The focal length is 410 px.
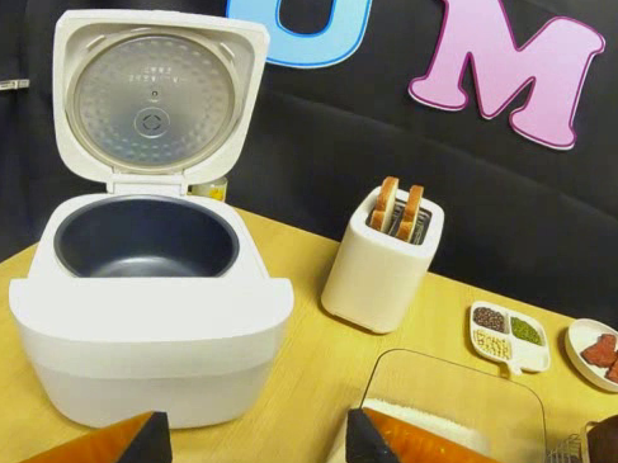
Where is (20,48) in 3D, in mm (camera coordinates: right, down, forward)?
(-666, -507, 692)

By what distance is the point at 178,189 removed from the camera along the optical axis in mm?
519

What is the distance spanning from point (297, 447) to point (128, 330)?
254 mm

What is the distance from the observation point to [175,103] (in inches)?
17.24

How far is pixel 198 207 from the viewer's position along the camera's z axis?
48.9 cm

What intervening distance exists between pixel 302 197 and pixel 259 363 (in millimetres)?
557

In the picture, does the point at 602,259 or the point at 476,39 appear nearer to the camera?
the point at 476,39

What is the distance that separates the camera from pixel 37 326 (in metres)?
0.229

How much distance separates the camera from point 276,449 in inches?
14.63

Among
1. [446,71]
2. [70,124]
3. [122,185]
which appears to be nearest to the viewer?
[70,124]

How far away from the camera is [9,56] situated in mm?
676

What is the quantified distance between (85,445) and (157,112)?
16.90 inches

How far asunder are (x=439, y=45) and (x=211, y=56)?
1.514 feet

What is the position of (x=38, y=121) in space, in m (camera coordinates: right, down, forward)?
(-0.652, -0.315, 0.800)

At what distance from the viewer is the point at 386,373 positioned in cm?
51.2

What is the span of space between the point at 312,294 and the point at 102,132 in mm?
415

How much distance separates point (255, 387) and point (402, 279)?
26.4cm

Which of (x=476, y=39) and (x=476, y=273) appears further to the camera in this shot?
(x=476, y=273)

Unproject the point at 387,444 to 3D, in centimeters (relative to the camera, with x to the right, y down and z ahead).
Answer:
(2.8, 8.0, 11.6)

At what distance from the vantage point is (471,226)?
77.6 cm

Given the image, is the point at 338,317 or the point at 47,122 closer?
the point at 338,317

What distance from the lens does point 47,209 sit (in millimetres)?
915

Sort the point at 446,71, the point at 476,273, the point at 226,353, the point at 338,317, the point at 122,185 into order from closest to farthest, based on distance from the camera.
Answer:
1. the point at 226,353
2. the point at 122,185
3. the point at 338,317
4. the point at 446,71
5. the point at 476,273
